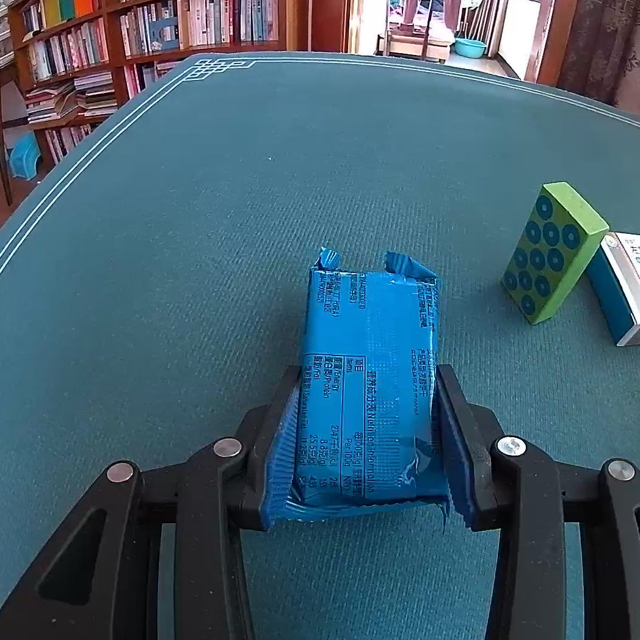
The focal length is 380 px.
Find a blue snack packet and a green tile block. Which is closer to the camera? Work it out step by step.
Blue snack packet: pixel (368, 444), depth ≈ 9.5 cm
Green tile block: pixel (558, 243), depth ≈ 13.3 cm
Comparison: 9.5 < 13.3
Answer: blue snack packet
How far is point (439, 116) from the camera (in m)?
0.29
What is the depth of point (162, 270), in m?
0.17
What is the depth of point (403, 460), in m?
0.09
